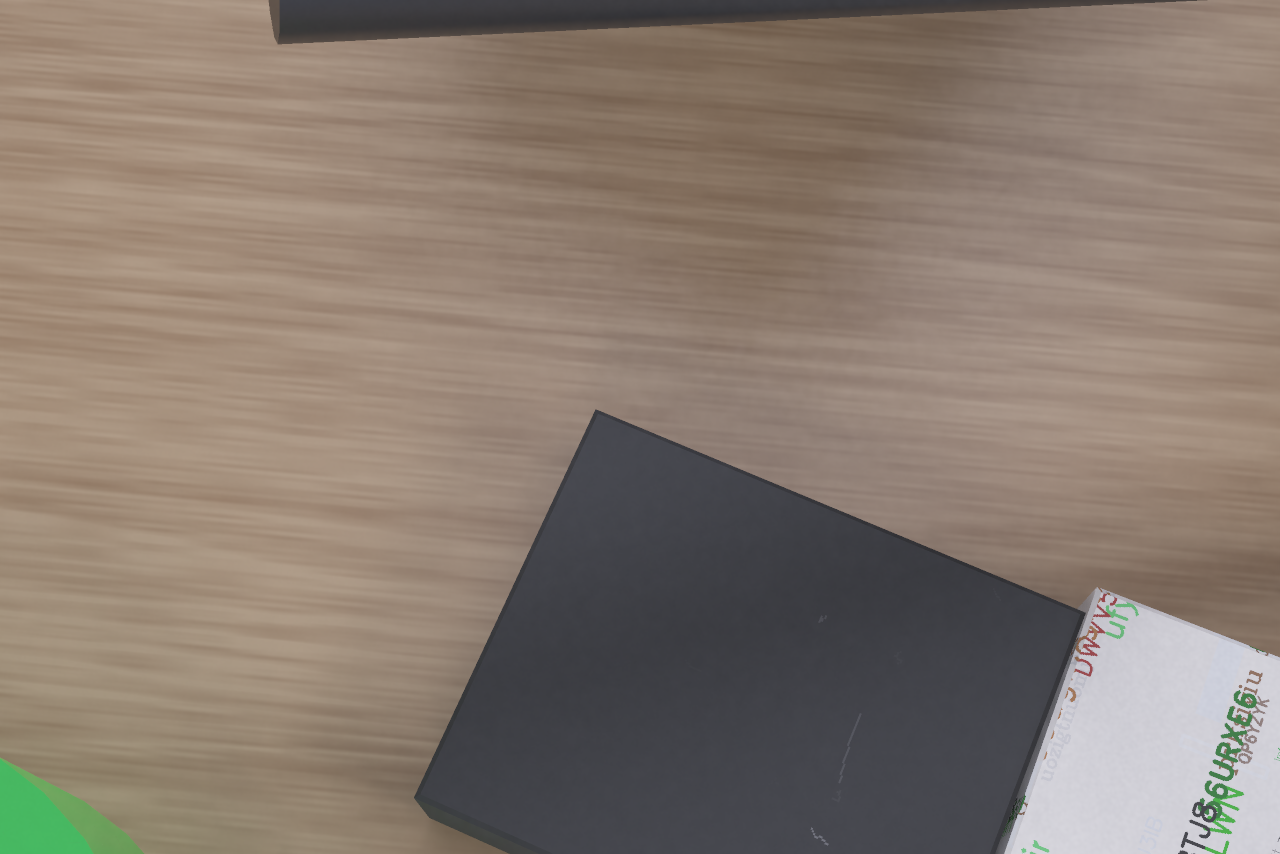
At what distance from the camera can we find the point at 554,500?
0.320 meters

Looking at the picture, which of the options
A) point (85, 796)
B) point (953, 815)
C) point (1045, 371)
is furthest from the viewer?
point (1045, 371)

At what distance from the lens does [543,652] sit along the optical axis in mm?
312

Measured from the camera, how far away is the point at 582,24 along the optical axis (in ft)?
0.762

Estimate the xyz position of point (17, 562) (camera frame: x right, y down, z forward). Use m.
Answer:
(-0.104, 0.023, 0.342)

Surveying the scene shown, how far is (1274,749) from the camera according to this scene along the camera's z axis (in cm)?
30.5

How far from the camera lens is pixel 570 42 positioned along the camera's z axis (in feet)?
1.222

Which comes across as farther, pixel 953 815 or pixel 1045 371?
pixel 1045 371

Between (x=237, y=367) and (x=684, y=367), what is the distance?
77 millimetres

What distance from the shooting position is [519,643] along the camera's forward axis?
312mm

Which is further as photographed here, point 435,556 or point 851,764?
point 435,556

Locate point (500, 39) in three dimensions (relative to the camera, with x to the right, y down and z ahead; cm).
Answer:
(-2.5, -7.1, 37.3)

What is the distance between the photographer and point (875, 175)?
0.364 meters

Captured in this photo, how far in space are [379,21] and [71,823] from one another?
0.411 feet

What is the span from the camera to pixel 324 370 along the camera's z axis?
353mm

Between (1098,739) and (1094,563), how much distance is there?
0.044 meters

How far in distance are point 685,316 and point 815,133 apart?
0.139 feet
